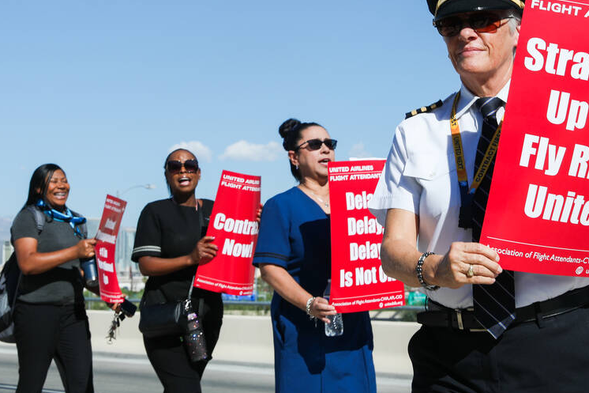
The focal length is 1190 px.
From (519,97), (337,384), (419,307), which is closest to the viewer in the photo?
(519,97)

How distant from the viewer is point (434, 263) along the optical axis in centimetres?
314

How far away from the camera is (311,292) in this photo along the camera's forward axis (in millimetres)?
5915

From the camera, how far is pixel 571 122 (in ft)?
10.3

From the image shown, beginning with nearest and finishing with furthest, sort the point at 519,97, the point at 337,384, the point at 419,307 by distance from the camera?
the point at 519,97 < the point at 337,384 < the point at 419,307

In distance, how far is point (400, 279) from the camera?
3333 millimetres

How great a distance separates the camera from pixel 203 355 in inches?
258

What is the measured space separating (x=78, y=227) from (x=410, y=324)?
364 inches

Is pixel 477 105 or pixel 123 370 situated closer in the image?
pixel 477 105

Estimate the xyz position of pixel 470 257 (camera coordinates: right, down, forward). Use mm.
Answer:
(443, 153, 2986)

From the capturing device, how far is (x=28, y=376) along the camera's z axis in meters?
7.41

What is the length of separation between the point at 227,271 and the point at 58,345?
4.67 ft

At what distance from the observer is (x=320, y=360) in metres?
5.78

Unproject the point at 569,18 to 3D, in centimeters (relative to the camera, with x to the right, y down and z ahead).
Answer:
(72, -47, 311)

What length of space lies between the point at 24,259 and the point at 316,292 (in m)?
2.30

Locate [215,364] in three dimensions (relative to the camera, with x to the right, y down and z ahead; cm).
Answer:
(-122, 262, 1863)

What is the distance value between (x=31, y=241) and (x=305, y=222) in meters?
2.27

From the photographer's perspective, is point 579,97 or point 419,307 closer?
point 579,97

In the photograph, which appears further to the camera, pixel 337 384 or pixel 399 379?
pixel 399 379

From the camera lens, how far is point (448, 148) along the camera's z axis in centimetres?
338

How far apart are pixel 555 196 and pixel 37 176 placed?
510 cm

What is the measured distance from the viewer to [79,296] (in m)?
7.62

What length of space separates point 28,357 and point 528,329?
15.8ft
